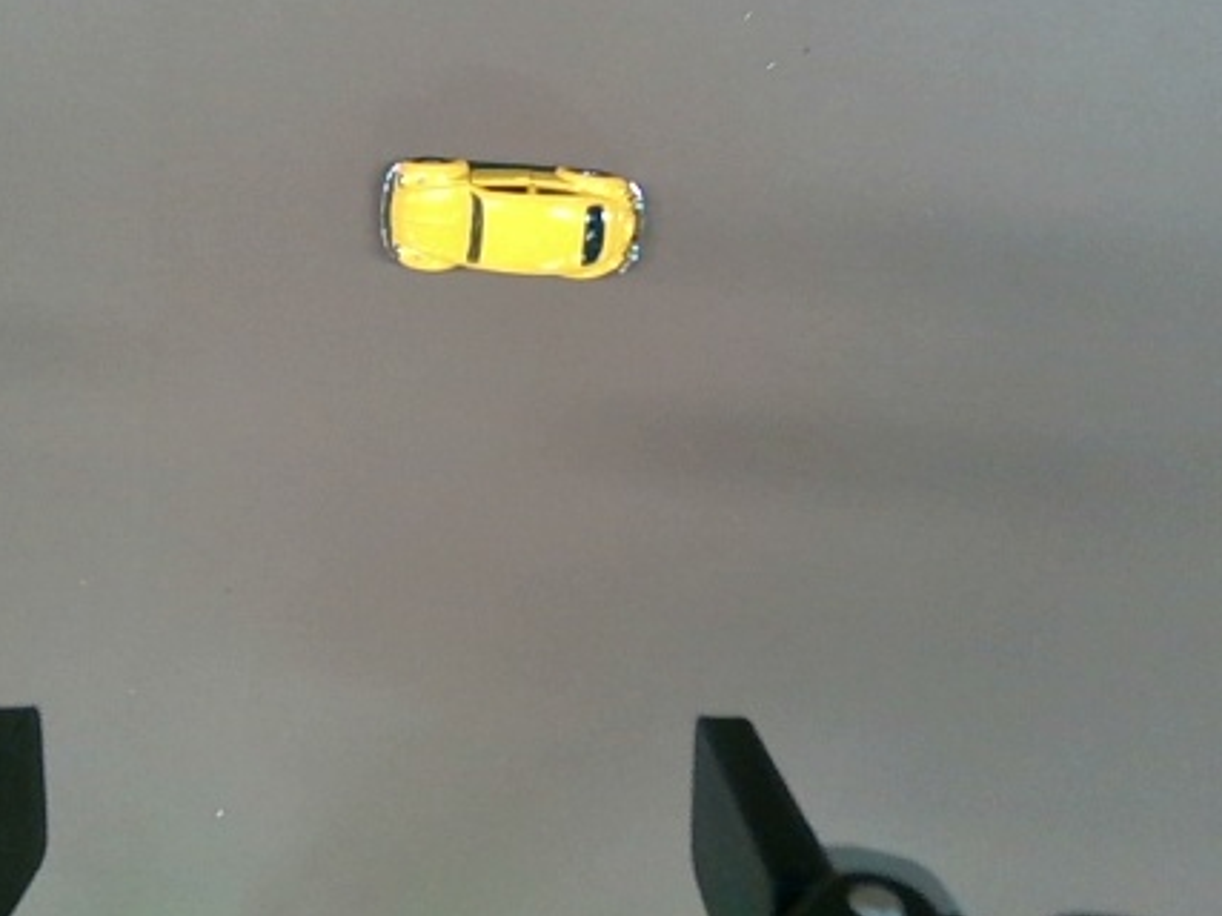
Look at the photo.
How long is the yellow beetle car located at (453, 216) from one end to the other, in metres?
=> I'd put the yellow beetle car located at (453, 216) at 0.111 metres.
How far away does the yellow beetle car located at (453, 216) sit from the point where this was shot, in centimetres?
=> It's roughly 46.0 centimetres from the lens.
